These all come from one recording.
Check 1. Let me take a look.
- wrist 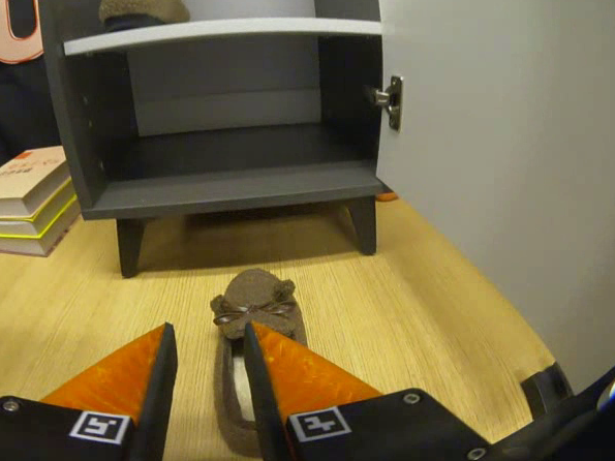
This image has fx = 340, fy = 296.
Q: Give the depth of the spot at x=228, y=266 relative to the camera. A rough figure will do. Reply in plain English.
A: That's 0.41 metres.
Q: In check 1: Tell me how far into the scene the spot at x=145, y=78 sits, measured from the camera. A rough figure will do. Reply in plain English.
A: It's 0.45 metres away.
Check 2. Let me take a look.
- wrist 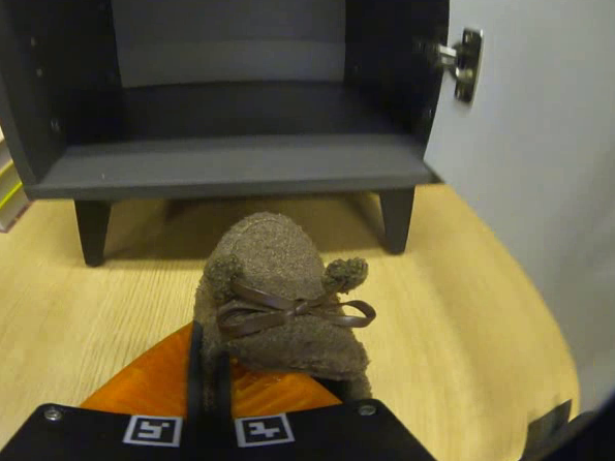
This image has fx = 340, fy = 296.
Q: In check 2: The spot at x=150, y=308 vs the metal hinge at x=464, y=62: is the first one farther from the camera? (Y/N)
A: Y
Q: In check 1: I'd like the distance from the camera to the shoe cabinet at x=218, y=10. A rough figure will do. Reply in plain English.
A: About 0.43 metres.
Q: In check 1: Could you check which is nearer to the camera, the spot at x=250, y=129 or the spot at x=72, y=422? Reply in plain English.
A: The closer one is the spot at x=72, y=422.
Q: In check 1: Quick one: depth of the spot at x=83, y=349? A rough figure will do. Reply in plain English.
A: It's about 0.27 metres away.
